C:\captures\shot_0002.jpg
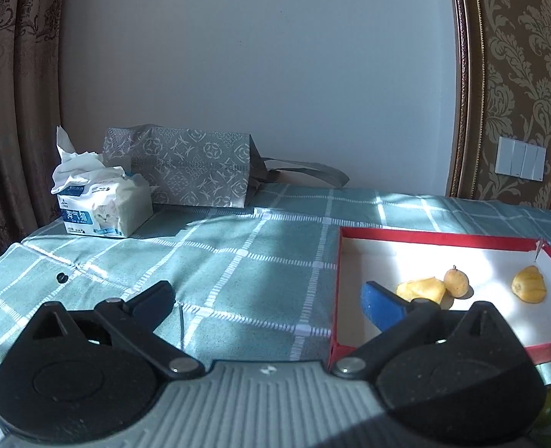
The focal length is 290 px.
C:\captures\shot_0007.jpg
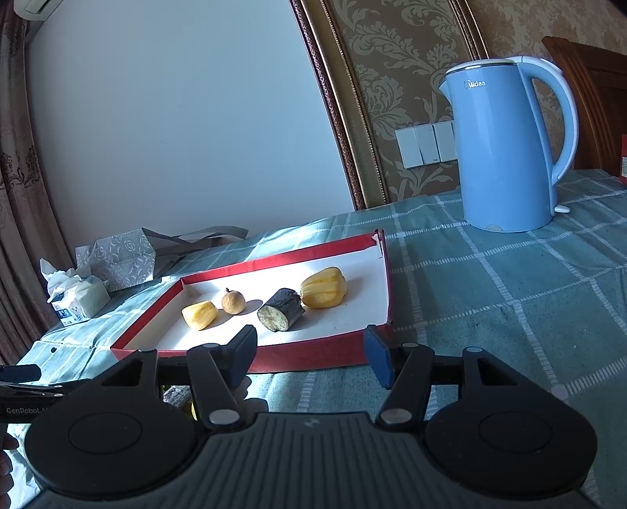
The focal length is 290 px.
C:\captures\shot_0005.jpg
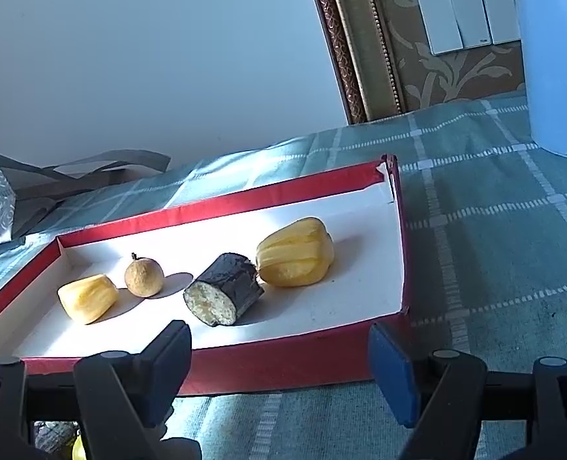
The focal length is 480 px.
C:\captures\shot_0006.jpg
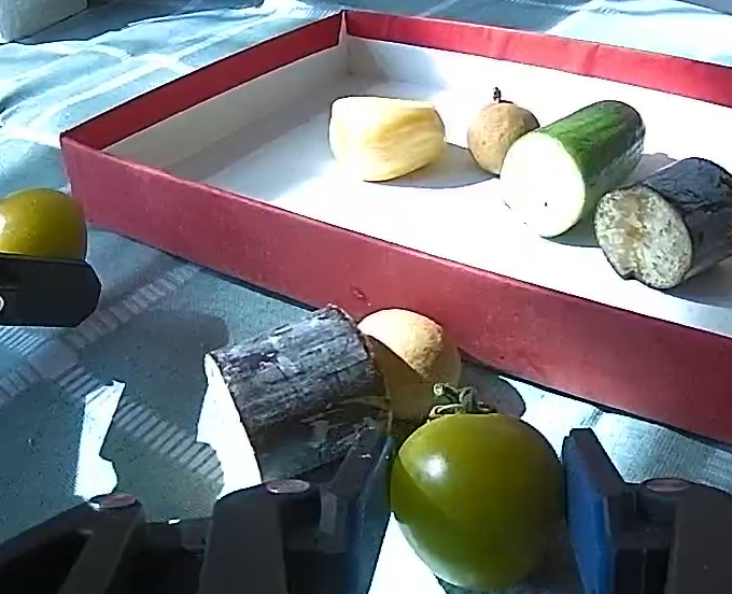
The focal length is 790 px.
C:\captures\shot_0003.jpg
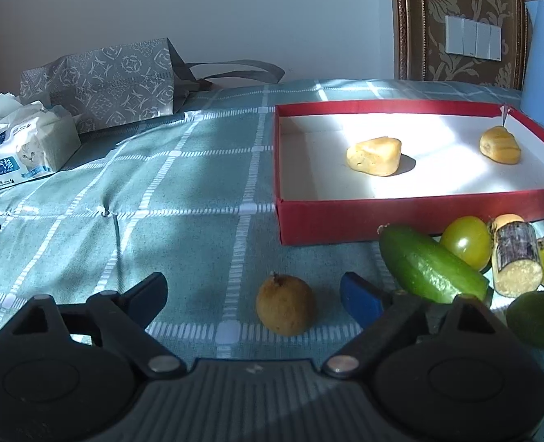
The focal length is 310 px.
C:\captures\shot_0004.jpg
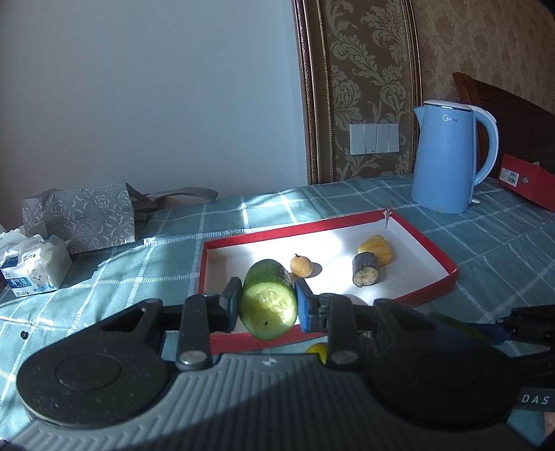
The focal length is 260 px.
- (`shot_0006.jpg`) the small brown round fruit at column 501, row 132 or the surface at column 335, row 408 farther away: the small brown round fruit at column 501, row 132
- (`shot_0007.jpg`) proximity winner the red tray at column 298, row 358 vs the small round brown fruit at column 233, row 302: the red tray
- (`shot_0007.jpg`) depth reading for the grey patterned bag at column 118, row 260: 58 cm
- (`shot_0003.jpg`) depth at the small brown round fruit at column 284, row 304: 14 cm
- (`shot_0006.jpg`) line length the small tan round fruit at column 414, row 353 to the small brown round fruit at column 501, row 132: 13 cm
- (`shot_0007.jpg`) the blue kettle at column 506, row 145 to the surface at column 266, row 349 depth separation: 7 cm
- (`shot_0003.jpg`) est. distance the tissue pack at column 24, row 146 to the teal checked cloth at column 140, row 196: 21 cm
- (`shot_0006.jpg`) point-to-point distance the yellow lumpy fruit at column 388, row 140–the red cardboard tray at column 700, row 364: 16 cm
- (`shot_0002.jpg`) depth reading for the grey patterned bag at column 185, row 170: 45 cm
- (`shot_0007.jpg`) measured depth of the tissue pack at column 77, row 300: 47 cm
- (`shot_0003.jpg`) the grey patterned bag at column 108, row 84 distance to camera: 38 cm
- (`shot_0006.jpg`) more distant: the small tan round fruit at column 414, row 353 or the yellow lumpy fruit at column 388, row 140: the yellow lumpy fruit
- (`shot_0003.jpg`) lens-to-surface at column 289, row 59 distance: 62 cm
